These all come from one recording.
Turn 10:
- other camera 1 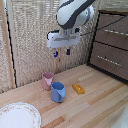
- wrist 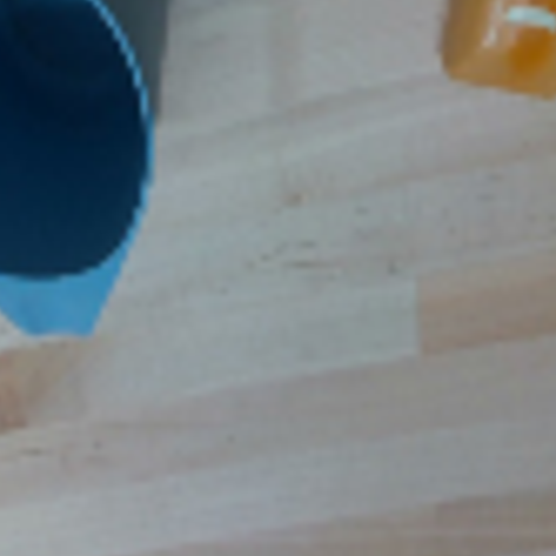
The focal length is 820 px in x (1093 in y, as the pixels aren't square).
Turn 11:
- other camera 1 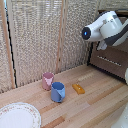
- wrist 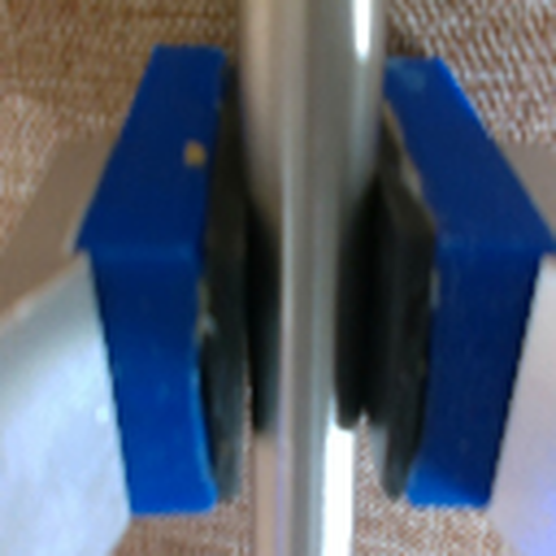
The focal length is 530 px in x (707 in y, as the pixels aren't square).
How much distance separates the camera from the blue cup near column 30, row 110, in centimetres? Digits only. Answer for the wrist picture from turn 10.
32.3
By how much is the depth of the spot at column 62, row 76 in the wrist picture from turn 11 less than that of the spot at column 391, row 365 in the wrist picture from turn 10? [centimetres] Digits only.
27.5
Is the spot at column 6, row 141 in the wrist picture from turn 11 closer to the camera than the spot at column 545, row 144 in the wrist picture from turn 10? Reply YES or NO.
YES
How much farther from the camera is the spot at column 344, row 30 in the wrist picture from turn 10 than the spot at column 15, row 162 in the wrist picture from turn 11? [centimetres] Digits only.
20.1
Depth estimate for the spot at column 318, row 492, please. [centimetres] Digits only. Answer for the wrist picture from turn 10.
43.6
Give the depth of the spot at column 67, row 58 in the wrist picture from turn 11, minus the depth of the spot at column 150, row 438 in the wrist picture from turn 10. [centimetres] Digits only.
-28.8
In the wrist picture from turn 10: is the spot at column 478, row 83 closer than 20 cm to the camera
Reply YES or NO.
NO
